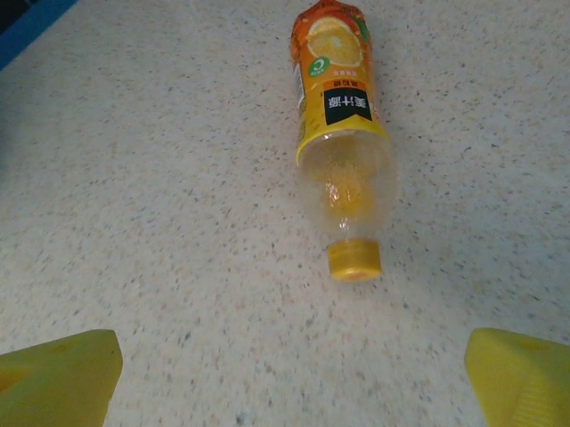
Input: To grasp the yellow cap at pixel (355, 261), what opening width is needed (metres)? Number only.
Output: 0.029
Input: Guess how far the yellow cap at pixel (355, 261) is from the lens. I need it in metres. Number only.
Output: 0.193
